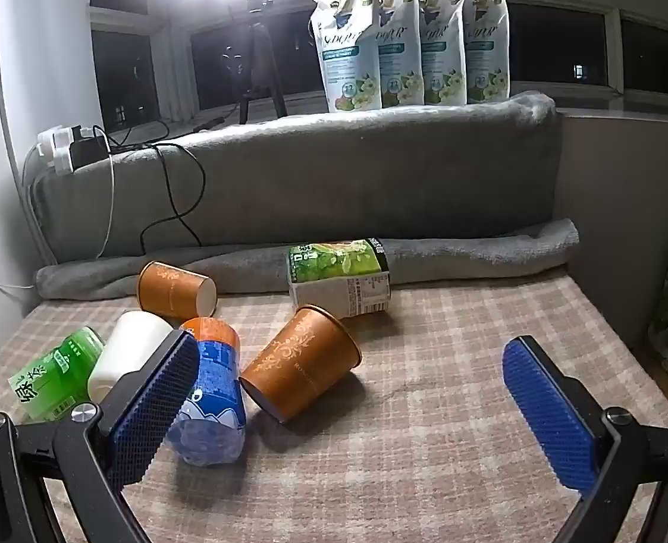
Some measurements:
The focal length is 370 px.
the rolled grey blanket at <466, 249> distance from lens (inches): 16.0
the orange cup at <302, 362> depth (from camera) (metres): 0.277
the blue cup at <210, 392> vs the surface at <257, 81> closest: blue cup at <210, 392>
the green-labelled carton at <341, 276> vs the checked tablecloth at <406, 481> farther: green-labelled carton
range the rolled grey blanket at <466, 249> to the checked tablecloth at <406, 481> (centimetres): 27.3
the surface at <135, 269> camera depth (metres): 0.489
